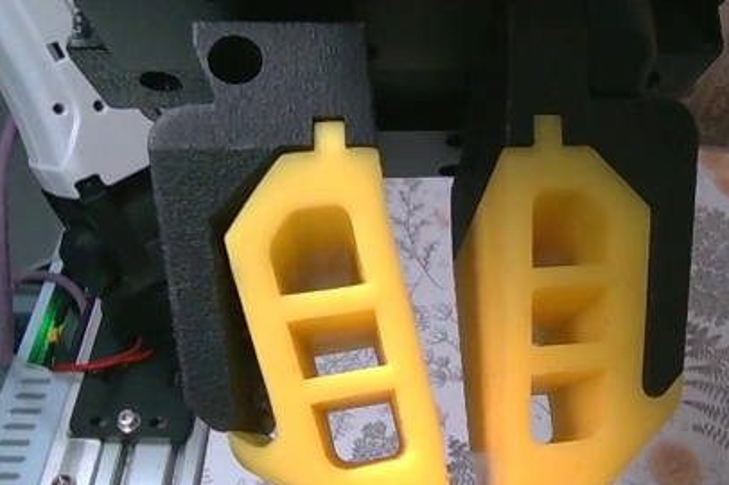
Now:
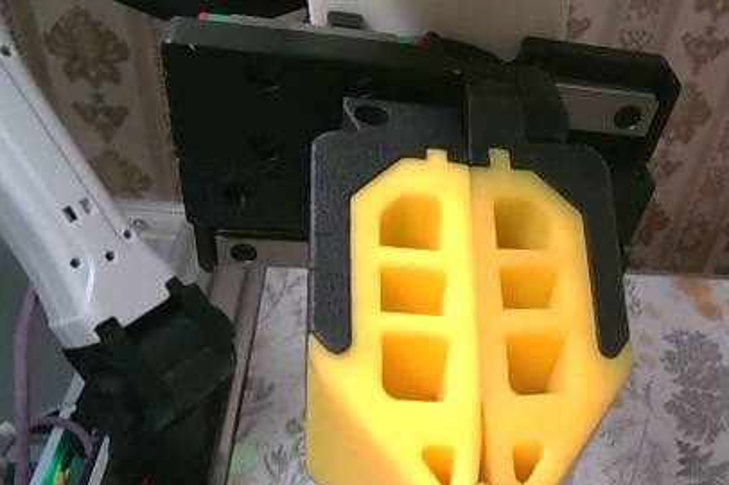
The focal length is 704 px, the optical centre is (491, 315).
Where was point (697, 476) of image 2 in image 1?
[703, 358]
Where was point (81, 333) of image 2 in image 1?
[61, 184]
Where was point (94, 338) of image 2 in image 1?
[74, 193]
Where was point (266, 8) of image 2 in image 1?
out of view
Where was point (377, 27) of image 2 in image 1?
out of view
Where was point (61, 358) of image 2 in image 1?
[49, 210]
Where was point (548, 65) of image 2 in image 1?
moved
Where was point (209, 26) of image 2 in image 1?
moved
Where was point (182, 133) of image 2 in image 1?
moved
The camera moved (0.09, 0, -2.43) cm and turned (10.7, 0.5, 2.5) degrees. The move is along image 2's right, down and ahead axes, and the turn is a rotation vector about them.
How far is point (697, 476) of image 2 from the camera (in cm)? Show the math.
Same point in image 1: (703, 358)
Lens distortion: small
Without the rotation = (703, 358) rotated by (-10.7, -0.5, -2.5) degrees = (707, 483)
Disparity in x = 707 - 697 = 10 px
Pixels from centre = 707 - 491 = 216 px
Depth = (focal length * move right - pixels from centre * move ahead) / disparity = (704 * 0.09 - 216 * (-2.43)) / 10 = (63.36 - (-524.88)) / 10 = 588.24 / 10 = 58.8 cm
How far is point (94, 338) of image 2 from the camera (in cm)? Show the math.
Same point in image 1: (74, 193)
Lens distortion: small
Without the rotation = (74, 193) rotated by (-10.7, -0.5, -2.5) degrees = (69, 344)
Disparity in x = 69 - 94 = -25 px
Pixels from centre = 69 - 491 = -422 px
Depth = (focal length * move right - pixels from centre * move ahead) / disparity = (704 * 0.09 - (-422) * (-2.43)) / (-25) = (63.36 - 1025.46) / (-25) = -962.1 / (-25) = 38.5 cm
